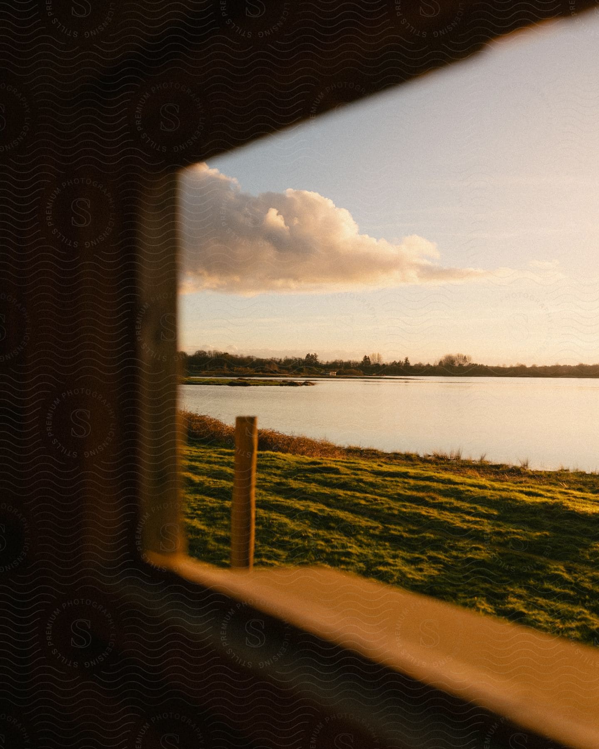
**Quick one: depth of the wooden fence post near (244, 493) (feet)? No need to be exact.**
About 12 feet.

**is the wooden fence post near (244, 493) thinner than 0.1 feet across**
No.

